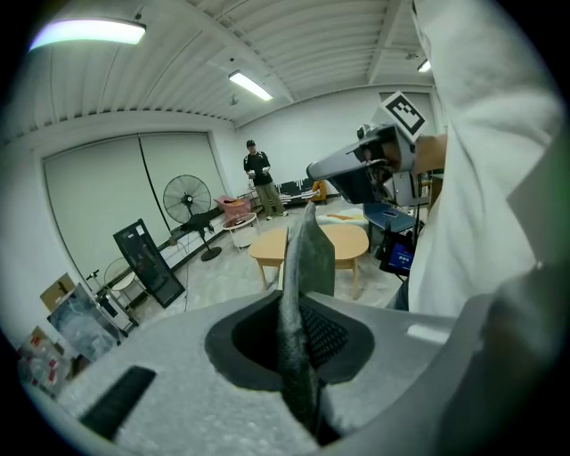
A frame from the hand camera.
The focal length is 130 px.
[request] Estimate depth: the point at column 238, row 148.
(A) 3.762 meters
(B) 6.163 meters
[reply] (A) 3.762 meters
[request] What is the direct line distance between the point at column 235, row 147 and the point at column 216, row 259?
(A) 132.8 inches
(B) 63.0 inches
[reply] (A) 132.8 inches
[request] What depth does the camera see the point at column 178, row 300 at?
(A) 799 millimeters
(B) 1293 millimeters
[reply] (B) 1293 millimeters
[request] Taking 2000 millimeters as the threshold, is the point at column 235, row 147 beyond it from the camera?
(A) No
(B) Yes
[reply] (B) Yes
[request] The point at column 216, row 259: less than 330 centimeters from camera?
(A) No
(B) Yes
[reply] (B) Yes
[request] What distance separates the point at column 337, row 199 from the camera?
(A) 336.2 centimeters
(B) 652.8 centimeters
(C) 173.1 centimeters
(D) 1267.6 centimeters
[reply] (A) 336.2 centimeters
